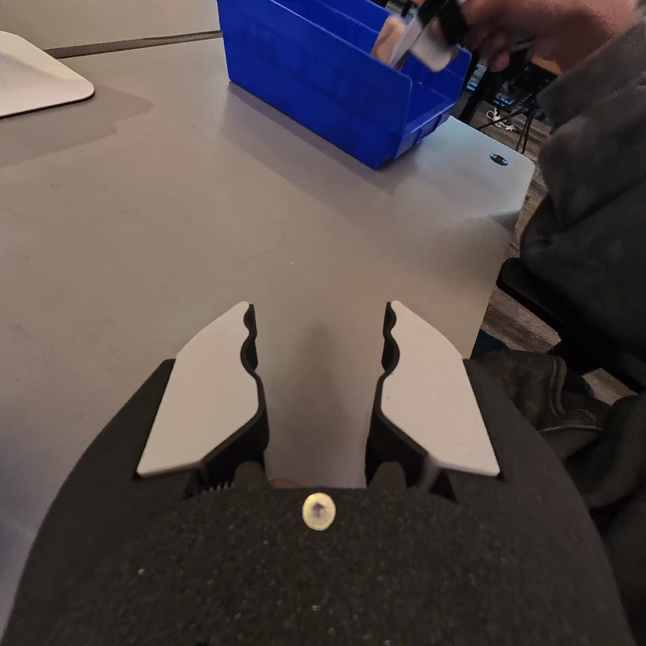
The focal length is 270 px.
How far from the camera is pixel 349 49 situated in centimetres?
28.0

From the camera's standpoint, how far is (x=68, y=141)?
26.3cm

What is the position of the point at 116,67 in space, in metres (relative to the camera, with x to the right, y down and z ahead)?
(-0.265, -0.328, 0.348)

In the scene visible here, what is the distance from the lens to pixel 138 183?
256mm

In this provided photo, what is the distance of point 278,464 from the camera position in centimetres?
16.6

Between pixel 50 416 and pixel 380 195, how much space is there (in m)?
0.36

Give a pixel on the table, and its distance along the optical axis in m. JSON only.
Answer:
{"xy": [175, 227], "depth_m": 0.239}

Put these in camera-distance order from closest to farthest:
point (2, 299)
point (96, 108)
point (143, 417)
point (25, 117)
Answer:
1. point (143, 417)
2. point (2, 299)
3. point (25, 117)
4. point (96, 108)

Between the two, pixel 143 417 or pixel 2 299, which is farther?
pixel 2 299

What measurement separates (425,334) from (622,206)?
31.1 centimetres

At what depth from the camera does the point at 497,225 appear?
362 millimetres

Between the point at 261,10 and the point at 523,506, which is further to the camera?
the point at 261,10

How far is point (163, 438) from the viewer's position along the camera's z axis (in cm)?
6.5

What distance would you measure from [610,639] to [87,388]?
221mm

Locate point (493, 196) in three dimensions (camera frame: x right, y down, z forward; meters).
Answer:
(0.253, -0.187, 0.401)

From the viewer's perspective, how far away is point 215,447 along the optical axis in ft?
0.21

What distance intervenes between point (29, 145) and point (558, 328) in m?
0.60

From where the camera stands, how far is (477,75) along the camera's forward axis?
293.3 cm
